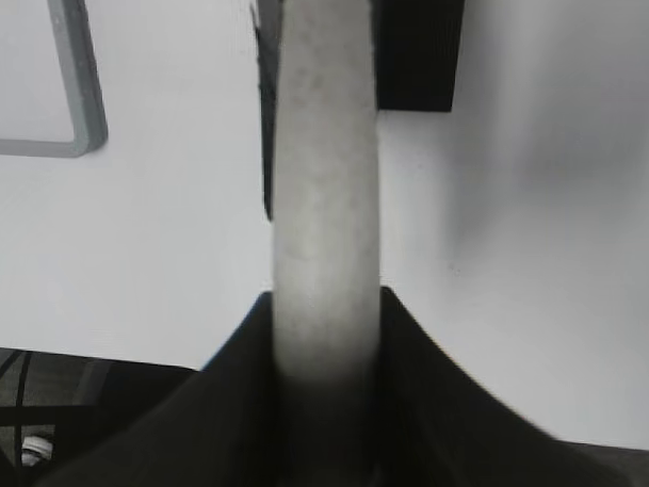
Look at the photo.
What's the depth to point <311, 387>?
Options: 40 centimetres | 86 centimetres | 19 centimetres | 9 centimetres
9 centimetres
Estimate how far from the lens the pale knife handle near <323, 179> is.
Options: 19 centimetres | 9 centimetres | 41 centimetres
9 centimetres
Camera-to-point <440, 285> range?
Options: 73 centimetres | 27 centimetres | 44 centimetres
27 centimetres
